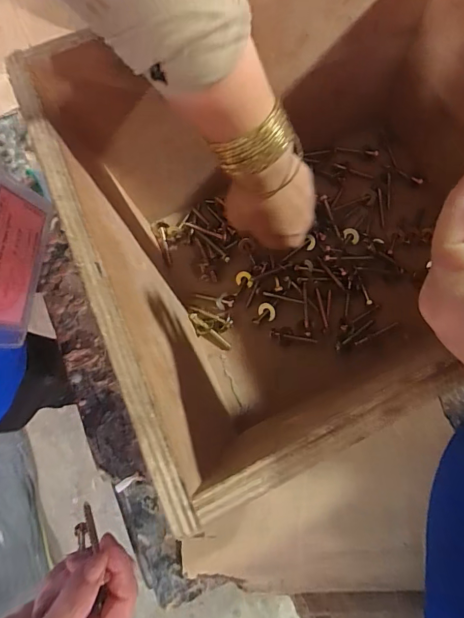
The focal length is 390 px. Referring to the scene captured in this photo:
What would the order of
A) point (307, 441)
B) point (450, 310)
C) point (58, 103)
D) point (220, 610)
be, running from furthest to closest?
point (220, 610) → point (58, 103) → point (307, 441) → point (450, 310)

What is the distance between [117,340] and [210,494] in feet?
0.24

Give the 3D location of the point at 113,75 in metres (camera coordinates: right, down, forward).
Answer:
(-0.076, -0.151, 0.240)

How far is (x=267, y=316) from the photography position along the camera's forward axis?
398 millimetres

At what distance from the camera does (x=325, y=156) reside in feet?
1.40

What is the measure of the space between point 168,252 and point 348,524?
0.32 m

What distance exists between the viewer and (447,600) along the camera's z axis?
34.2cm

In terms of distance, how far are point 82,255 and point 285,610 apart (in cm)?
119.9

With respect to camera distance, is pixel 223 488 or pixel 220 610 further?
pixel 220 610

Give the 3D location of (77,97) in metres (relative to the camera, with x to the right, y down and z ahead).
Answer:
(-0.099, -0.138, 0.245)

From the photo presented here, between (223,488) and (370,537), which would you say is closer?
(223,488)

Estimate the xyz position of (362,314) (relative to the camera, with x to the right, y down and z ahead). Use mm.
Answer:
(132, 3, 382)

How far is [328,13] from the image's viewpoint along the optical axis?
0.825 ft

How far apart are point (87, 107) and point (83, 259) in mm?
134

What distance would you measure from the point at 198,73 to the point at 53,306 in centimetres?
33.6

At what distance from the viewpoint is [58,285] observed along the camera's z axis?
0.45 meters

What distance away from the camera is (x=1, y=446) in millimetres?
1279

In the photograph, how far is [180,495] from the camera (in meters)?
0.16

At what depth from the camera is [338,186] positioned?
412 millimetres

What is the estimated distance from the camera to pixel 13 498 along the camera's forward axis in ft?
4.08

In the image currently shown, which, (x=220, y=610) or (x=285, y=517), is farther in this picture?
(x=220, y=610)

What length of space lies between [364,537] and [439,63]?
435 mm

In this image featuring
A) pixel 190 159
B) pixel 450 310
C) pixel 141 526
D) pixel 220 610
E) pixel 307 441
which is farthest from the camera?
pixel 220 610
